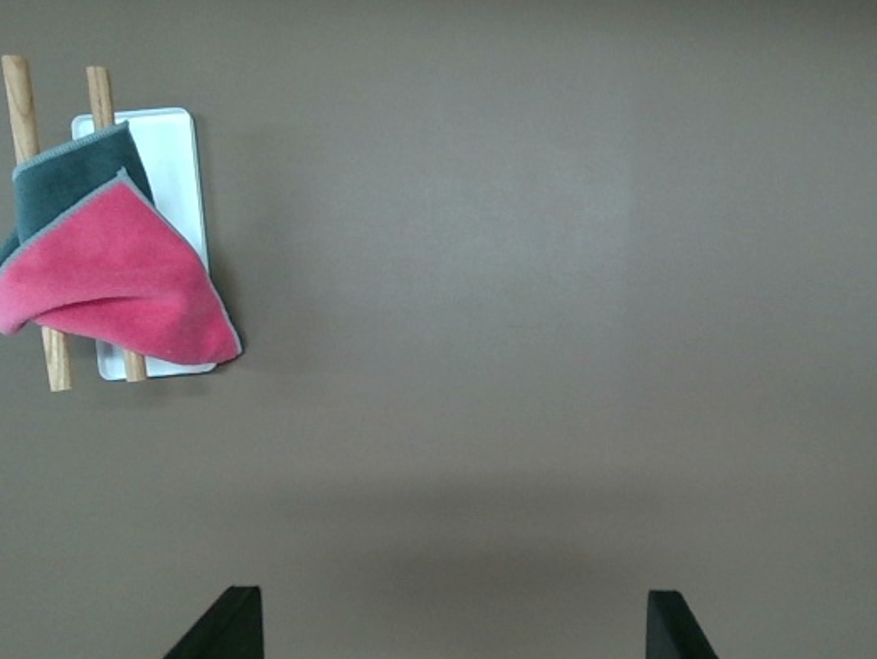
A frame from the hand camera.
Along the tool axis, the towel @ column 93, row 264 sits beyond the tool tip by 32.4 centimeters.
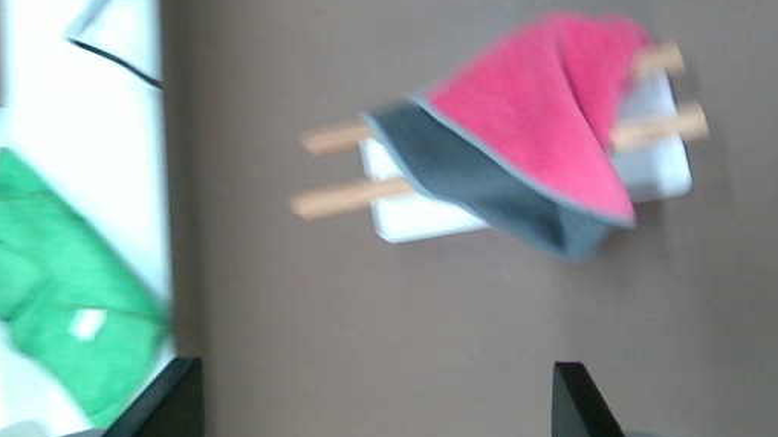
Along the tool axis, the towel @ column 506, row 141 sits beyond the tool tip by 16.3 centimeters.
